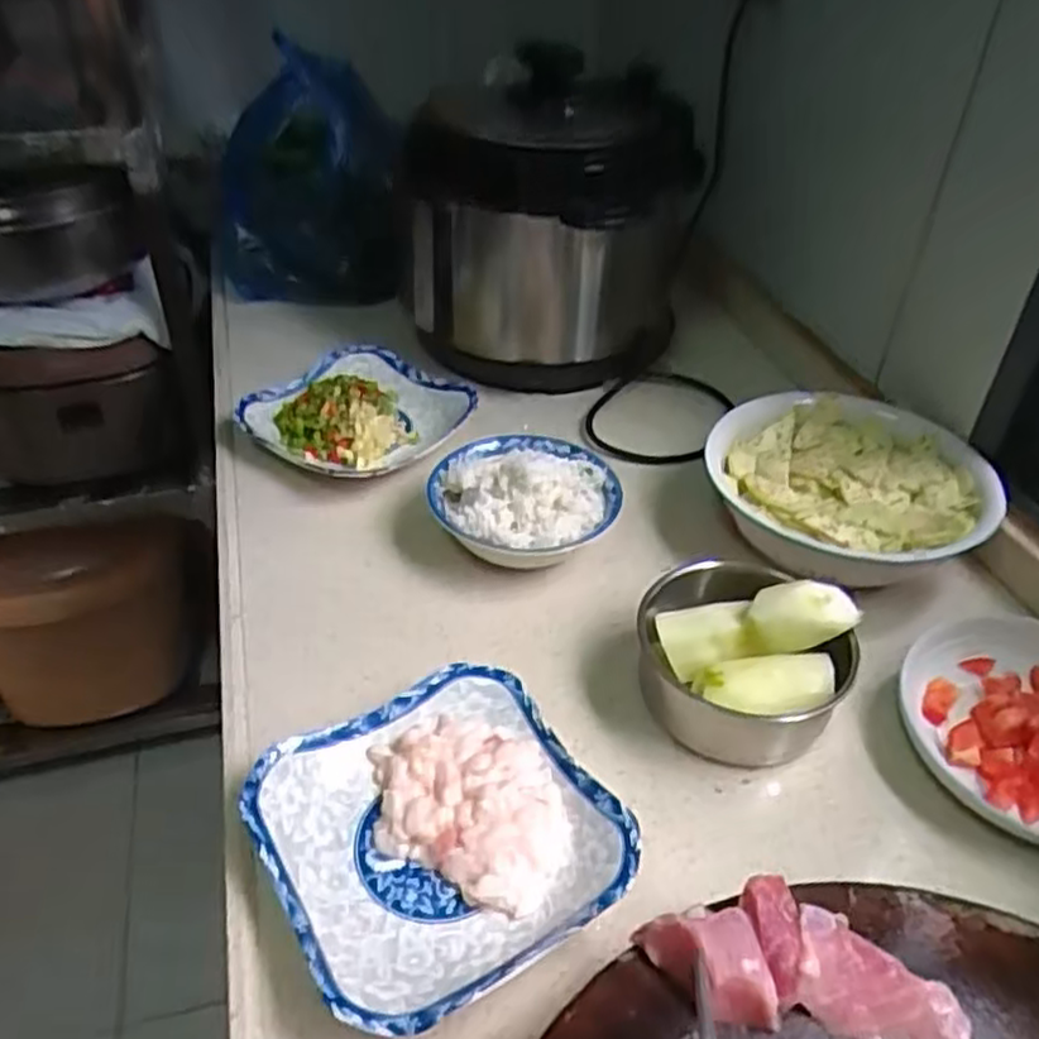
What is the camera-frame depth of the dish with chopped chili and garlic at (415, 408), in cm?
82.2
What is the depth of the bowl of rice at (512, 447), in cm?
69.1
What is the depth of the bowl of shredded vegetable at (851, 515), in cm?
70.0
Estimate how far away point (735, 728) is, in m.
0.52
